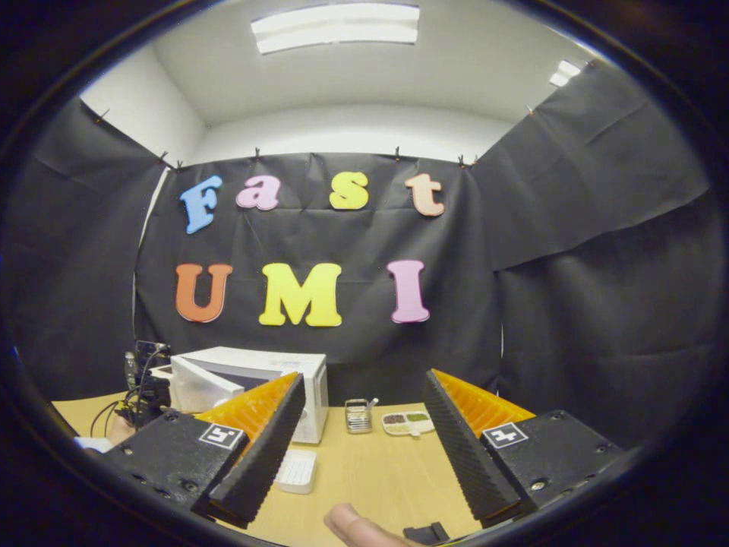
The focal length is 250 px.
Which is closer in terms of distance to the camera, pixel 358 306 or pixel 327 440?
pixel 327 440

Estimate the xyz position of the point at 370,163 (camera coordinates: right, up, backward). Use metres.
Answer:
(0.036, 0.685, -1.219)

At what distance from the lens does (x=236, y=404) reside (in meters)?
0.092

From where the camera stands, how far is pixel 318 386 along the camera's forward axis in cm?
57.1

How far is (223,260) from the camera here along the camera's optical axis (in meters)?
0.995

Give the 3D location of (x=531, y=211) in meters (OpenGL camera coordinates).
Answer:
(0.714, 0.302, -0.826)

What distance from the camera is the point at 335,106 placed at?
5.500ft

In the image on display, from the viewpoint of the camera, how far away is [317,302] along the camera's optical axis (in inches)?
39.87

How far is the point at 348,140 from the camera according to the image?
1.567 m

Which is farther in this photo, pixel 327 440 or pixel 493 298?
pixel 493 298

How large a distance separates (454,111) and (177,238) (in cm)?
267.1

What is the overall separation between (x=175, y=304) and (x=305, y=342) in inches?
25.46

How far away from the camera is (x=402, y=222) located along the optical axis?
1.124 m

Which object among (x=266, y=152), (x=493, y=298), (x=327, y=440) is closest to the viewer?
(x=327, y=440)

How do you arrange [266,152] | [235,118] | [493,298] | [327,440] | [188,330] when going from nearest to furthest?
1. [327,440]
2. [188,330]
3. [493,298]
4. [266,152]
5. [235,118]

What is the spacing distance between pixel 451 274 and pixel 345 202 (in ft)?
2.084

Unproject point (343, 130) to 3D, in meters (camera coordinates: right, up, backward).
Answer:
(-0.152, 1.269, -1.592)

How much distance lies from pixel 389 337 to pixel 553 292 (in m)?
0.708

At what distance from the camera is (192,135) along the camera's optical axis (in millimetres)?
1438

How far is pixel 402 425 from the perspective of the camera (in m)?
0.605

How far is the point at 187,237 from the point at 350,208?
0.831m

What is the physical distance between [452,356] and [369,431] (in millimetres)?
552

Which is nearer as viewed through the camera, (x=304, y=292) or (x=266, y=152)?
(x=304, y=292)
